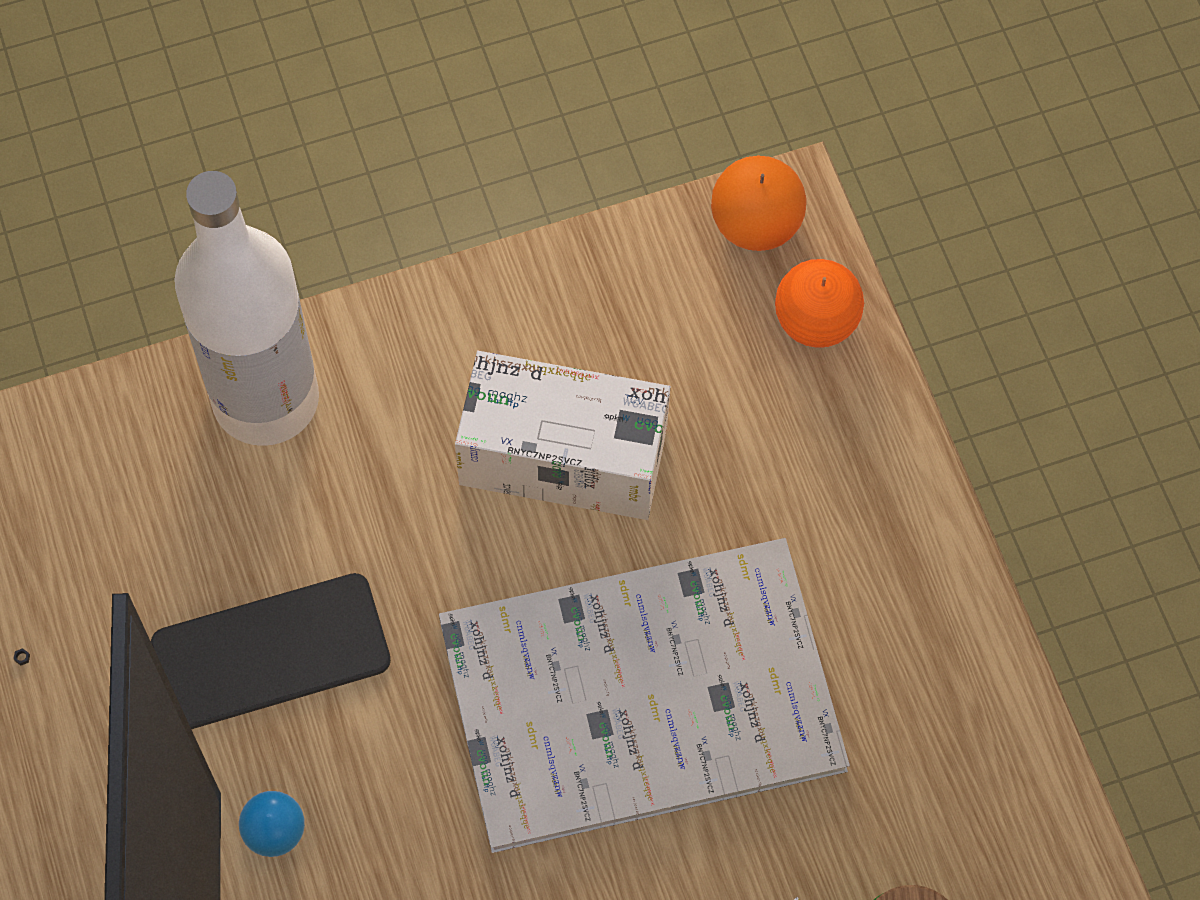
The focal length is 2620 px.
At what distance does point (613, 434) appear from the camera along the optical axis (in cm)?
176.0

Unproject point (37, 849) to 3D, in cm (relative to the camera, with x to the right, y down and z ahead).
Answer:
(-37.0, 26.3, 172.2)

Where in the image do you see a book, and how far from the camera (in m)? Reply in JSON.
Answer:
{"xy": [641, 694], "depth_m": 1.752}

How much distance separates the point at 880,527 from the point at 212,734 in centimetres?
47.9

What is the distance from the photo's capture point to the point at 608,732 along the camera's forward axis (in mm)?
1741

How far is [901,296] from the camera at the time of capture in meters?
2.70

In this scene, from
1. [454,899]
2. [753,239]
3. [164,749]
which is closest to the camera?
[164,749]

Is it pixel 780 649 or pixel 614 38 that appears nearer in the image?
pixel 780 649

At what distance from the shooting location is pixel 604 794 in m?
1.73

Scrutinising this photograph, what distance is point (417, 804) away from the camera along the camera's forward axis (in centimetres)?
173.6

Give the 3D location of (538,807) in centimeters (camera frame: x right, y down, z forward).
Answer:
(-4.0, 23.5, 172.1)

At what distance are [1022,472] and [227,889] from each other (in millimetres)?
1165

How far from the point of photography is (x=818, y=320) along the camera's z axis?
182.3cm

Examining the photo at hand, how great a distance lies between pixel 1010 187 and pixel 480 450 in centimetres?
115.4

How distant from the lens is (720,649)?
1765 millimetres

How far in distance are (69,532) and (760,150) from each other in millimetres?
1162

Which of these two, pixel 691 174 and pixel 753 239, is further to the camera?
pixel 691 174

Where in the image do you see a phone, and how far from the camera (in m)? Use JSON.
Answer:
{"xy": [273, 649], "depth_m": 1.768}

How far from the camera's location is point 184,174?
2751 millimetres
